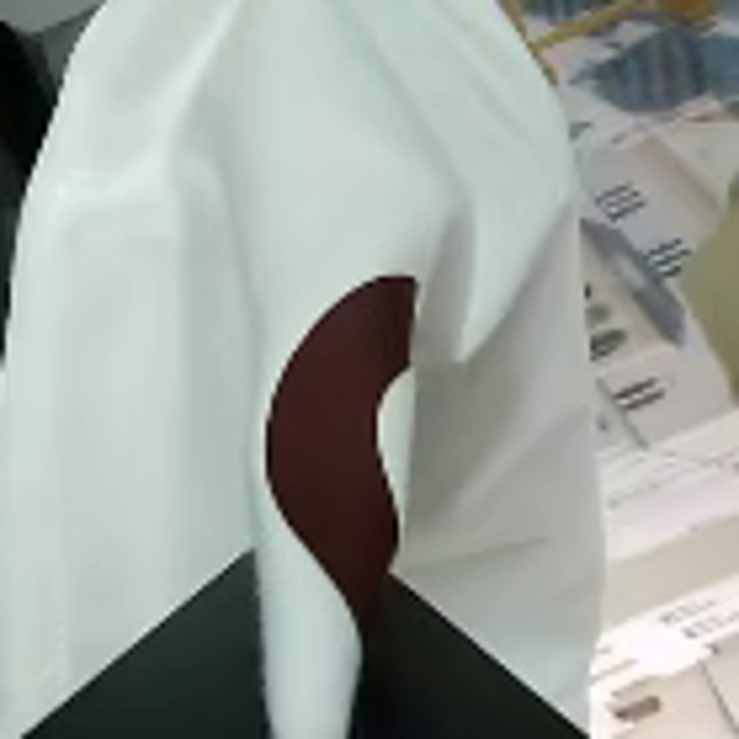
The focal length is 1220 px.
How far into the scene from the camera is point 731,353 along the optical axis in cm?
51.5

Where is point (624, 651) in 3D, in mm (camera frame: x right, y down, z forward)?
(94, 104, 450)

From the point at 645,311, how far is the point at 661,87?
0.679 feet

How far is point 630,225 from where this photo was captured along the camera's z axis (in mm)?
645

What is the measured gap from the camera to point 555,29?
83.2cm

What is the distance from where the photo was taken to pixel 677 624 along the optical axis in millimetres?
453

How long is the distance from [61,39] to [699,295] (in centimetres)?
75.0

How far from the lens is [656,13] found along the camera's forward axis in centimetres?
80.6

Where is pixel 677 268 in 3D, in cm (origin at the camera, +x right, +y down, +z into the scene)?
(15.0, -4.9, 60.7)

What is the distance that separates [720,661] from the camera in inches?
17.19

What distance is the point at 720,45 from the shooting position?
0.754 metres

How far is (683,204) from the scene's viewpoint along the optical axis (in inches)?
25.45

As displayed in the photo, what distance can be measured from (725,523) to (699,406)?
0.067 meters

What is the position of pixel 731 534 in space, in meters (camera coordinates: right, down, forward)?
(0.140, 0.064, 0.478)

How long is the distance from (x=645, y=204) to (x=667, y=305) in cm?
8.8

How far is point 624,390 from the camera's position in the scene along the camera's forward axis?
1.813ft

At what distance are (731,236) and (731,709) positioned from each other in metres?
0.212
